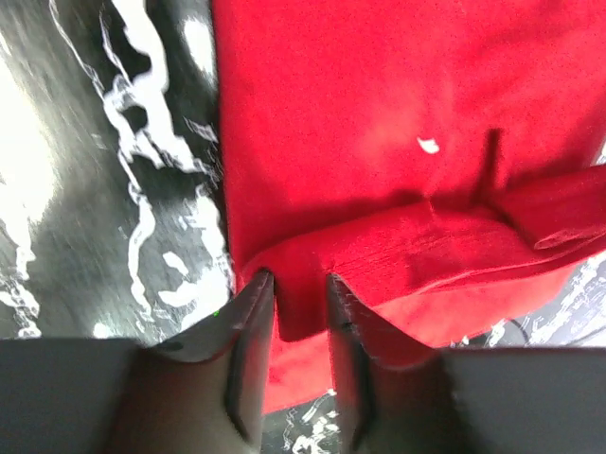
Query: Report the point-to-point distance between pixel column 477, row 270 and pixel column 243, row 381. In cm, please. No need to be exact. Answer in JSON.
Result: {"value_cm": 13}
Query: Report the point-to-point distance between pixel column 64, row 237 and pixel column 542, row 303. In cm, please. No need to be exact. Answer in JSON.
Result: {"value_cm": 32}
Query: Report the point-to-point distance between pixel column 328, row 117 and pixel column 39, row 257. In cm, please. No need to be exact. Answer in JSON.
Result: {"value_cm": 12}
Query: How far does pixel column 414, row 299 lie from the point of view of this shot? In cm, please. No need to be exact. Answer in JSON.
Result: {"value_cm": 23}
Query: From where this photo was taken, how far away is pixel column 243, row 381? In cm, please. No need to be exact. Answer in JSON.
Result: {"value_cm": 10}
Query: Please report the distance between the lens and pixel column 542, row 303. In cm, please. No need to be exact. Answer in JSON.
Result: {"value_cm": 29}
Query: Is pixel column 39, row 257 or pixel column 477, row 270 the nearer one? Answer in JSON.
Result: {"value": "pixel column 39, row 257"}
